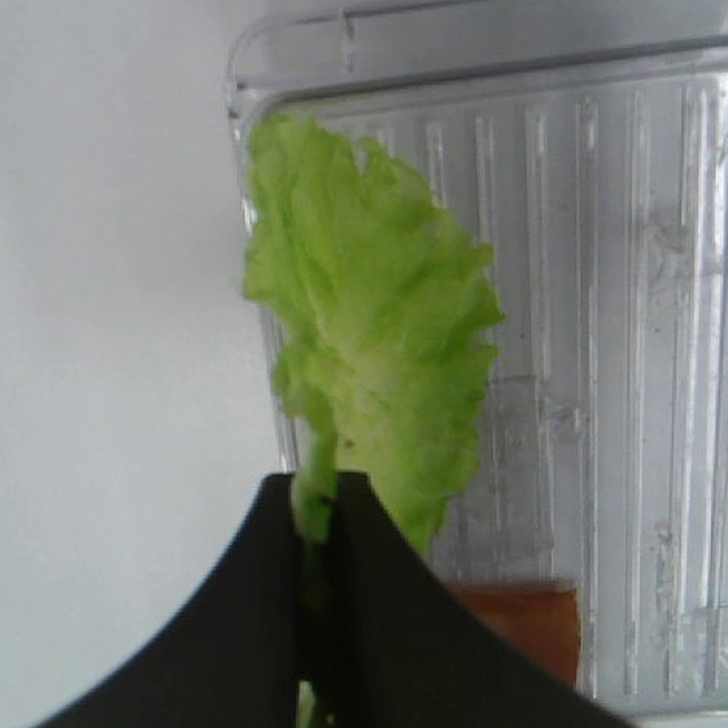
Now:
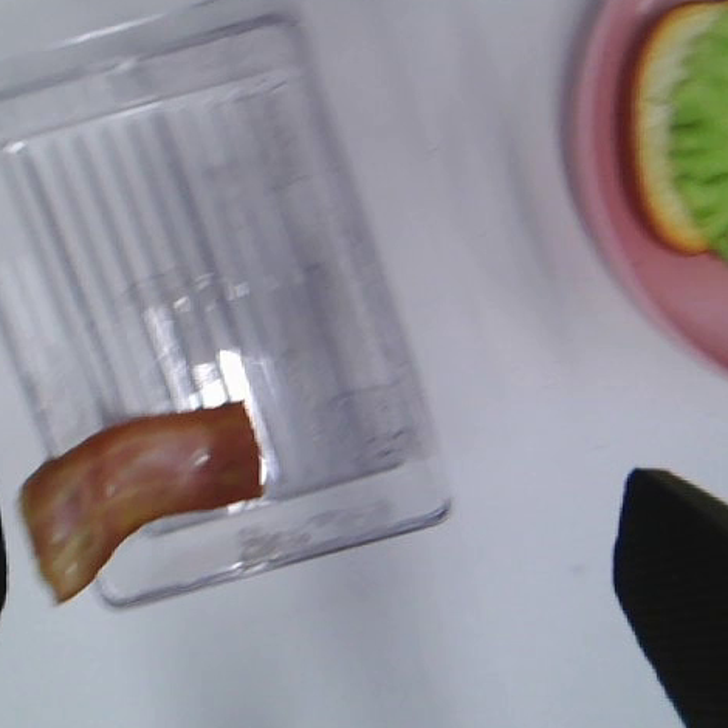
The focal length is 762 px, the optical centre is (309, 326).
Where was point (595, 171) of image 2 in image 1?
out of view
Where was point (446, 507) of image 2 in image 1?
out of view
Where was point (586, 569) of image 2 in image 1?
out of view
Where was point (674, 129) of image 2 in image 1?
out of view
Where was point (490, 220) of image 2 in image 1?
out of view
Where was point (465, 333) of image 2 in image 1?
out of view
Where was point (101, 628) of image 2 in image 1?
out of view
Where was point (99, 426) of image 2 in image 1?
hidden
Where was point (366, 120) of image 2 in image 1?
out of view
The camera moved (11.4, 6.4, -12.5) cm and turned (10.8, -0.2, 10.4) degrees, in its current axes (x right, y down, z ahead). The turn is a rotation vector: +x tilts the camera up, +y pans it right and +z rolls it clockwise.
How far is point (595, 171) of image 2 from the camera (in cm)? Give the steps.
In image 1: out of view, so can't triangulate
Estimated depth: about 29.9 cm
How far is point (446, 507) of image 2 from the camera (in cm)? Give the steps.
In image 1: out of view, so can't triangulate
Estimated depth: about 32.5 cm
